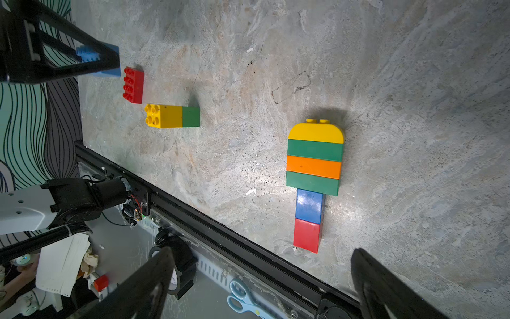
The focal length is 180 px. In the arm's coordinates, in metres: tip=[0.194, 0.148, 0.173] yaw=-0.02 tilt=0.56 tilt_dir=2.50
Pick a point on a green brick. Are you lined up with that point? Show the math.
Green brick: pixel (312, 183)
Where the gripper would land: (313, 186)
Gap right in the picture ~ -0.001 m
Gap up in the picture ~ 0.003 m
Picture right, in the arm's axes = (cos(yaw), sin(yaw)) = (cos(-0.02), sin(-0.02)) = (1.000, -0.020)
Picture up, in the arm's axes = (-sin(yaw), cos(yaw)) = (0.020, 1.000)
Move = gap right * picture right + gap up * picture up = -0.001 * (1.000, -0.020) + 0.003 * (0.020, 1.000) = (-0.001, 0.003) m
New position = tip + move = (0.194, 0.148) + (-0.001, 0.003) = (0.193, 0.151) m
Distance to move = sqrt((-0.001)**2 + 0.003**2) = 0.003 m
Lined up (within 0.02 m)? 0.003 < 0.02, so yes
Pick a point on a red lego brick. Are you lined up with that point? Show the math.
Red lego brick: pixel (133, 79)
Where the gripper would land: (313, 186)
Gap right in the picture ~ -0.372 m
Gap up in the picture ~ 0.160 m
Picture right, in the arm's axes = (cos(yaw), sin(yaw)) = (cos(-0.02), sin(-0.02)) = (1.000, -0.020)
Picture up, in the arm's axes = (-sin(yaw), cos(yaw)) = (0.020, 1.000)
Move = gap right * picture right + gap up * picture up = -0.372 * (1.000, -0.020) + 0.160 * (0.020, 1.000) = (-0.369, 0.167) m
New position = tip + move = (0.194, 0.148) + (-0.369, 0.167) = (-0.175, 0.315) m
Distance to move = sqrt((-0.369)**2 + 0.167**2) = 0.405 m
Lined up (within 0.02 m)? 0.405 >= 0.02, so no
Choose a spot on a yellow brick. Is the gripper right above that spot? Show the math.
Yellow brick: pixel (163, 115)
Where the gripper would land: (313, 186)
Gap right in the picture ~ -0.214 m
Gap up in the picture ~ 0.082 m
Picture right, in the arm's axes = (cos(yaw), sin(yaw)) = (cos(-0.02), sin(-0.02)) = (1.000, -0.020)
Picture up, in the arm's axes = (-sin(yaw), cos(yaw)) = (0.020, 1.000)
Move = gap right * picture right + gap up * picture up = -0.214 * (1.000, -0.020) + 0.082 * (0.020, 1.000) = (-0.212, 0.086) m
New position = tip + move = (0.194, 0.148) + (-0.212, 0.086) = (-0.018, 0.234) m
Distance to move = sqrt((-0.212)**2 + 0.086**2) = 0.229 m
Lined up (within 0.02 m)? 0.229 >= 0.02, so no
